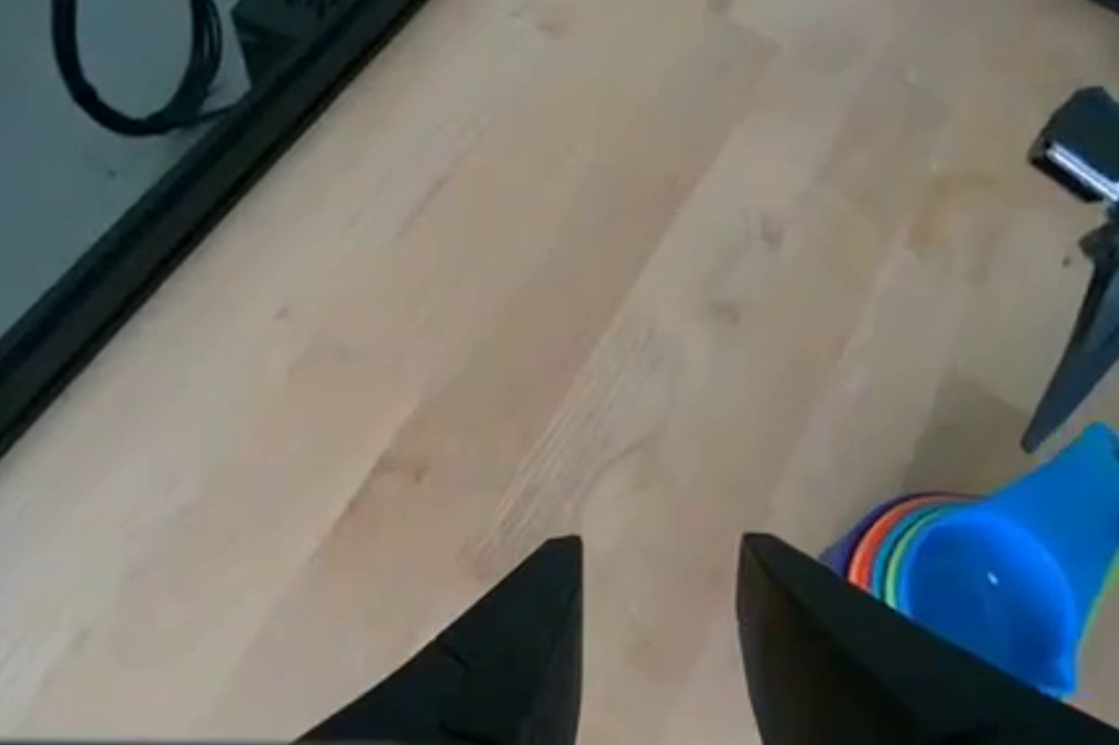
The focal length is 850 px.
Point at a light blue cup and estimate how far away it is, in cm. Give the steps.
Position in the image: (1007, 563)
Endpoints: (945, 509), (1109, 572)
Span in the image = sqrt((1109 - 945)^2 + (572 - 509)^2) = 176 px
True span: about 5.6 cm
Distance from the camera = focal length * true span / span in the image = 850 * 5.6 / 176 = 27.0 cm
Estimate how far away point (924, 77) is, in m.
0.448
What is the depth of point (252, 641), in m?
0.295
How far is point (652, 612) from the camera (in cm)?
32.1
